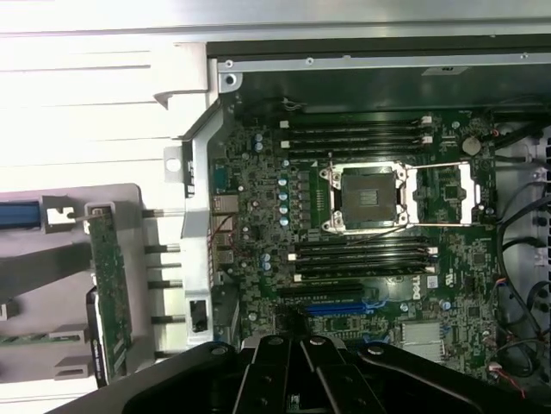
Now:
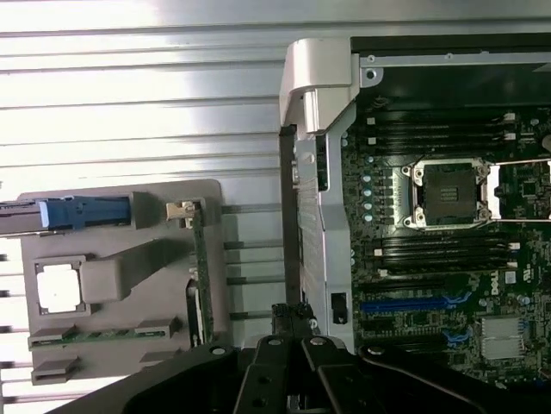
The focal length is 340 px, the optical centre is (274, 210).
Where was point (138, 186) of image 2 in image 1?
[58, 190]
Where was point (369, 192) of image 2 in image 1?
[285, 196]
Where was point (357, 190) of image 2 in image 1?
[274, 193]
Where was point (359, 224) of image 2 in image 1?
[276, 228]
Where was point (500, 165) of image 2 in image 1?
[417, 168]
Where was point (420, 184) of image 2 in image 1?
[338, 187]
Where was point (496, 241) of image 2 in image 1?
[417, 246]
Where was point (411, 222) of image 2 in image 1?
[329, 226]
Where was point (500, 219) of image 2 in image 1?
[419, 223]
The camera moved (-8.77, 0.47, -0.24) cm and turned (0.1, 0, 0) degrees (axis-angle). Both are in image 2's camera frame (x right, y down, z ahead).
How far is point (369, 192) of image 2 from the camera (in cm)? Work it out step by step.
In image 1: (285, 196)
Lens distortion: small
Corrected for the turn = (285, 196) rotated by (-0.1, 0, 0) degrees = (285, 197)
Disparity in x = 285 - 369 = -84 px
Pixels from centre = 285 - 274 = 11 px
Depth = (focal length · move right - pixels from centre · move ahead) / disparity = (340 · (-8.77) - 11 · (-0.24)) / (-84) = (-2981.8 - (-2.64)) / (-84) = -2979.16 / (-84) = 35.5 cm
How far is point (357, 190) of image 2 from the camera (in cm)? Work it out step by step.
In image 1: (274, 193)
Lens distortion: small
Corrected for the turn = (274, 193) rotated by (-0.1, 0, 0) degrees = (274, 194)
Disparity in x = 274 - 357 = -83 px
Pixels from centre = 274 - 274 = 0 px
Depth = (focal length · move right - pixels from centre · move ahead) / disparity = (340 · (-8.77) - 0 · (-0.24)) / (-83) = (-2981.8 - 0) / (-83) = -2981.8 / (-83) = 35.9 cm
